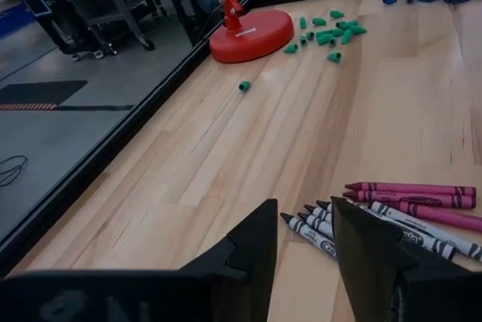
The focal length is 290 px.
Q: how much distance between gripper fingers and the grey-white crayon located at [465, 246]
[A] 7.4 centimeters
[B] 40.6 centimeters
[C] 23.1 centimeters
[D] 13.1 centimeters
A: D
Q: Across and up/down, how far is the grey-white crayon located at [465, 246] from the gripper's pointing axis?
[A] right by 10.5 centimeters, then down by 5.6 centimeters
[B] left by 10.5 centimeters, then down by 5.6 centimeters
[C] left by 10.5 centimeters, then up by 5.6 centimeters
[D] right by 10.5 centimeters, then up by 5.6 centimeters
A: A
